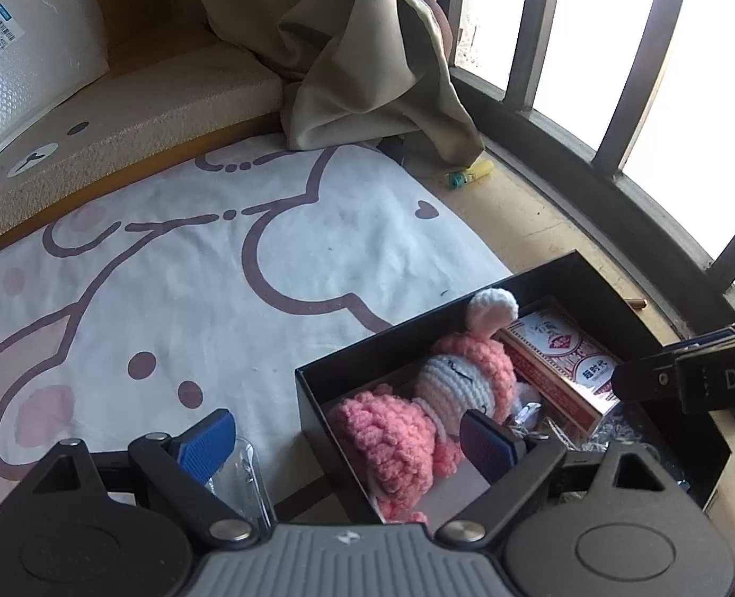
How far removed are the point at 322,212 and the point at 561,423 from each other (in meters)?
0.241

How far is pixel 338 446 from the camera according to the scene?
0.140 meters

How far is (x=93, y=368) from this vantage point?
0.219m

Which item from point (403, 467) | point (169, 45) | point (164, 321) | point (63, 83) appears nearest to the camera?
point (403, 467)

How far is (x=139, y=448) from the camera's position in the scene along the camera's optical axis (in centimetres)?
8.1

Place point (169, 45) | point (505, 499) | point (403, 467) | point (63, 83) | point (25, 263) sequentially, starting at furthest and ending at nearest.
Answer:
point (169, 45) → point (63, 83) → point (25, 263) → point (403, 467) → point (505, 499)

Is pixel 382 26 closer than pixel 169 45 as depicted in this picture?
Yes

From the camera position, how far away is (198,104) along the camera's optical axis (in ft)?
1.084

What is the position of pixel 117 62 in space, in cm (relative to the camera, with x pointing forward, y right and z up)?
(46.2, -39.5, 39.5)

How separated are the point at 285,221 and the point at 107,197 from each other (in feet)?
0.674

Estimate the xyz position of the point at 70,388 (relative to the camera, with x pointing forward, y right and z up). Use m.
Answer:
(0.209, -0.202, -0.058)

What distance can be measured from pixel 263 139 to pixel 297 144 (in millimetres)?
49

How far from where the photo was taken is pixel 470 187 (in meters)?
0.452

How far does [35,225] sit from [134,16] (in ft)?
1.806

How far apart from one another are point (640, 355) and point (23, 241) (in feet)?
1.795

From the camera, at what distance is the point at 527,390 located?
21.8 centimetres

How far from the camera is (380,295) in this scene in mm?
273

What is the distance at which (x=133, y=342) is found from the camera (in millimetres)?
236

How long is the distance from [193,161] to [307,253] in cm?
19.4

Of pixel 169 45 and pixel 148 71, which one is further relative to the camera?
pixel 169 45

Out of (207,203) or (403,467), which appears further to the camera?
(207,203)

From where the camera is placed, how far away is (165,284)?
26.8cm

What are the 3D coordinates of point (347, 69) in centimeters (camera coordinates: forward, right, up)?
(34.1, -1.7, 22.6)
